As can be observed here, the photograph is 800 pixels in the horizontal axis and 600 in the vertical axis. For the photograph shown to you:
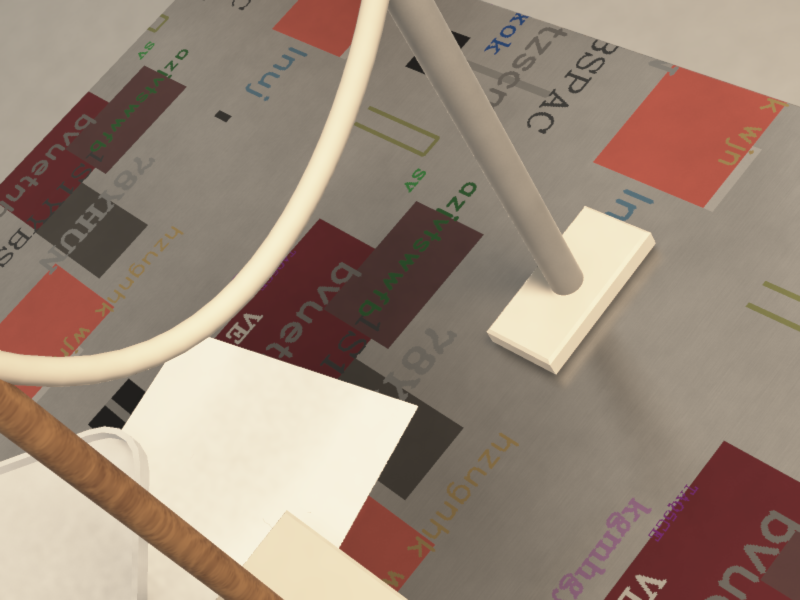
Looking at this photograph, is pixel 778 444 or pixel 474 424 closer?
pixel 778 444

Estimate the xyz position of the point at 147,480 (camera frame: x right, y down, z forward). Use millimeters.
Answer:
(-164, 117, 852)

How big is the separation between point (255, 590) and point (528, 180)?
0.852ft

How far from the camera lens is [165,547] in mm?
621

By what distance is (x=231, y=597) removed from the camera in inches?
26.28

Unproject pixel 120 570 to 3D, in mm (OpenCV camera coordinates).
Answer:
(-174, 169, 818)

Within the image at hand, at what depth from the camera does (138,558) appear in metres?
0.808

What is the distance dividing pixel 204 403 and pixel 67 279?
200 mm

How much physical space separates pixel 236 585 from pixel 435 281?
26.4 centimetres

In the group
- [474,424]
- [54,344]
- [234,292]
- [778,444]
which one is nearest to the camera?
[234,292]

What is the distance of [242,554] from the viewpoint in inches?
31.09

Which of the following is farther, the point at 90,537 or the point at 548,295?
the point at 90,537

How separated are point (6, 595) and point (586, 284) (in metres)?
0.421

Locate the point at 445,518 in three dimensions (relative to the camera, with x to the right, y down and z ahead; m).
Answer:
(0.026, 0.124, 0.745)

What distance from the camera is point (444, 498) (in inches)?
29.64

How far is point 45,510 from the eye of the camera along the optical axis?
873 mm

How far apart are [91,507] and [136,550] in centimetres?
6.4

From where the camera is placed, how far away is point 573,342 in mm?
765

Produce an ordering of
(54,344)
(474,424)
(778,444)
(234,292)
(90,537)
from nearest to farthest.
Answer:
(234,292) < (778,444) < (474,424) < (90,537) < (54,344)

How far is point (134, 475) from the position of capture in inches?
33.33

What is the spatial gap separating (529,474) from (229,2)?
22.16 inches

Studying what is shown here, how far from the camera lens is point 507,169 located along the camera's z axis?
0.690m
